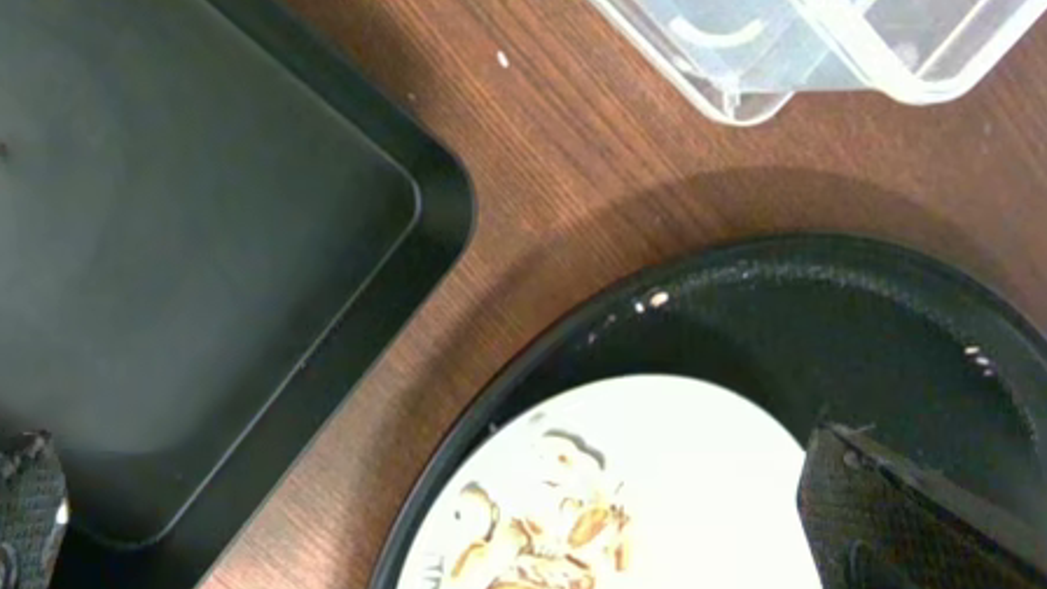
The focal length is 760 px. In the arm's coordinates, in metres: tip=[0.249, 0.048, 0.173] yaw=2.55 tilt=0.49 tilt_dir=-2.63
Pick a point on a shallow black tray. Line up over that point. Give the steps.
Shallow black tray: at (134, 283)
Spot straight below the gripper: (317, 282)
Gap right in the image ~ -0.062 m
Gap up in the image ~ 0.001 m
Image right, in the arm's axes = (cos(yaw), sin(yaw)) = (cos(2.55), sin(2.55)) = (-0.830, 0.558)
Image up, in the arm's axes = (-sin(yaw), cos(yaw)) = (-0.558, -0.830)
Move = gap right * image right + gap up * image up = -0.062 * (-0.830, 0.558) + 0.001 * (-0.558, -0.830) = (0.051, -0.035) m
Target = tip + move = (0.249, 0.048) + (0.051, -0.035) = (0.300, 0.013) m
Length of the move = sqrt(0.051**2 + (-0.035)**2) = 0.062 m
Already lined up (within 0.02 m)? 0.062 >= 0.02, so no
